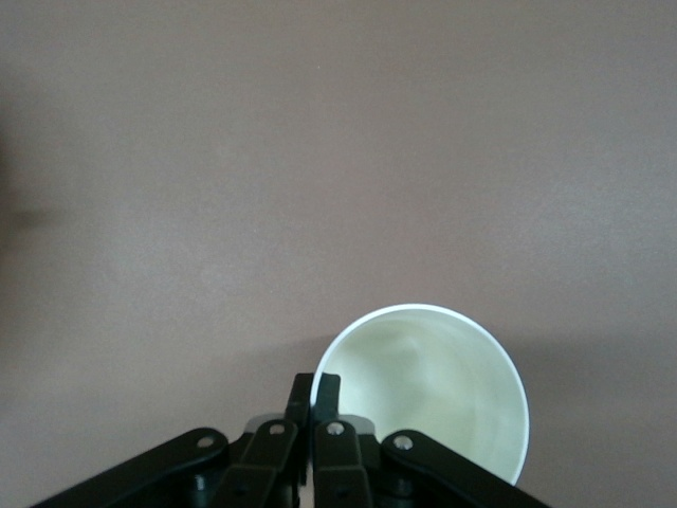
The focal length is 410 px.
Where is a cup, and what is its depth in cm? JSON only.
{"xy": [419, 367], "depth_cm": 20.9}
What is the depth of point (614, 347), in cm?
23.2
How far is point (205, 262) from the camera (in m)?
0.245
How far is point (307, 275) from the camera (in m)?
0.242
